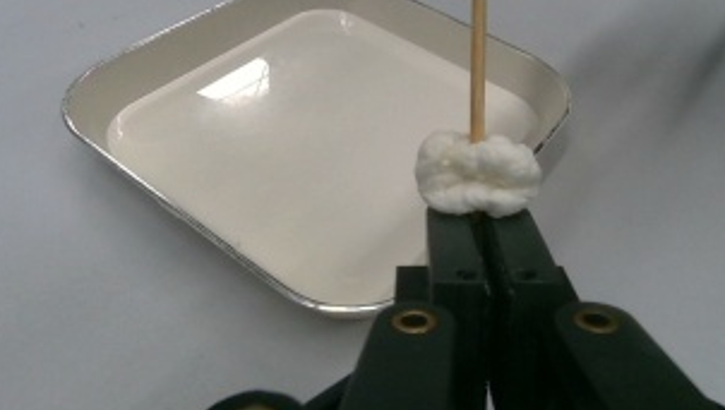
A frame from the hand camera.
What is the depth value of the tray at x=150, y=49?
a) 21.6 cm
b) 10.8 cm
a
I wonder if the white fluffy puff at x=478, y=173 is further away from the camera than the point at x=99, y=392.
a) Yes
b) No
b
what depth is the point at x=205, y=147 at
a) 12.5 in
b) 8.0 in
b
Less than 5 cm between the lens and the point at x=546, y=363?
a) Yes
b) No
b
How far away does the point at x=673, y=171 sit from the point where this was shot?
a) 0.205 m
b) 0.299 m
a
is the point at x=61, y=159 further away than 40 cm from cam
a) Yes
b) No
b
